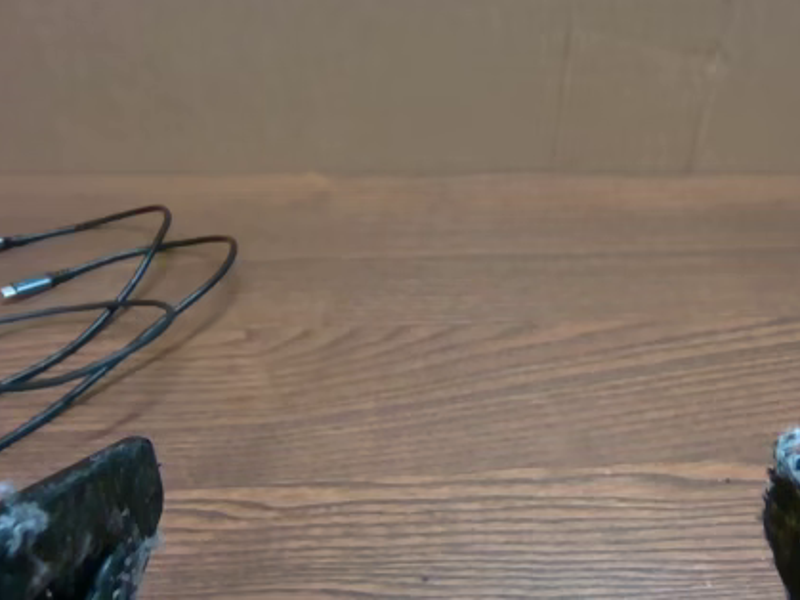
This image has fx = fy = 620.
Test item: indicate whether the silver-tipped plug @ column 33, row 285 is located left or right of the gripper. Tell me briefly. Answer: My answer: left.
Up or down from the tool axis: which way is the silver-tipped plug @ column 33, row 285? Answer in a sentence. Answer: Shift down.
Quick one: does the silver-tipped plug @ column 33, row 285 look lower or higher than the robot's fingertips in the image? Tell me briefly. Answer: The silver-tipped plug @ column 33, row 285 is higher in the image.
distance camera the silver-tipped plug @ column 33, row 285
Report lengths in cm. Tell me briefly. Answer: About 42 cm from the camera.
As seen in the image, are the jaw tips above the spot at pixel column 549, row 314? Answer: No.
